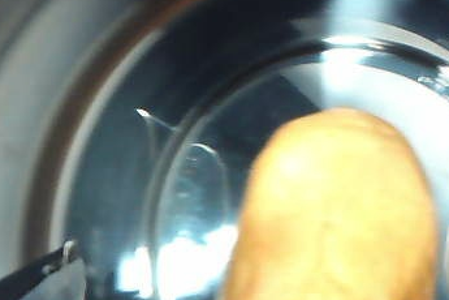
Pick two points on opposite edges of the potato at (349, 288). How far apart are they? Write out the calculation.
Actual size ~ 4.9 cm
Edge pixels: (223, 279), (434, 294)
Size in pixels = sqrt((434 - 223)**2 + (294 - 279)**2) = 212 px
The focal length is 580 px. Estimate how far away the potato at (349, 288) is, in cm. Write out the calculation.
Depth = focal length * actual size / size in pixels = 580 * 4.9 / 212 = 13.4 cm
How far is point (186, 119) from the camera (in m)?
0.208
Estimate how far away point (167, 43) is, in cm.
18.8
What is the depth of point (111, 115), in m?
0.187
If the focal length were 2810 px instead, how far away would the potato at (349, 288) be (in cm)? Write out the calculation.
Depth = focal length * actual size / size in pixels = 2810 * 4.9 / 212 = 64.9 cm
